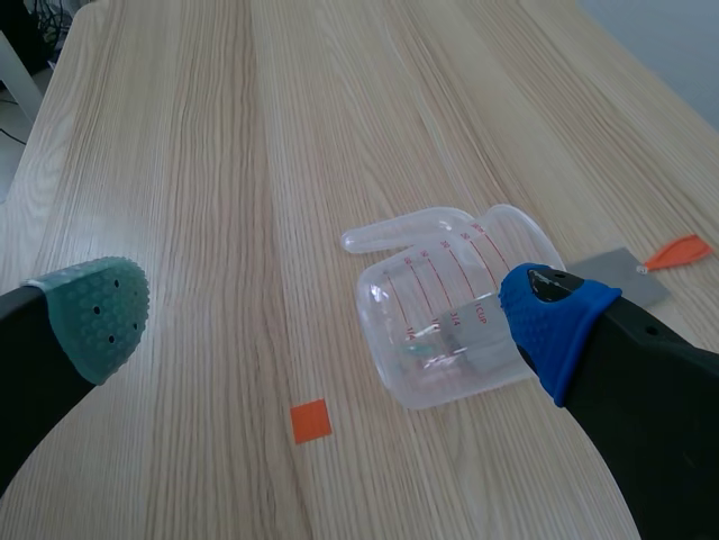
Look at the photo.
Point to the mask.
No mask in this image
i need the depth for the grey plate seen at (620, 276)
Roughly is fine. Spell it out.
Thirty centimetres
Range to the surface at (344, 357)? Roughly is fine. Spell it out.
Twenty-six centimetres
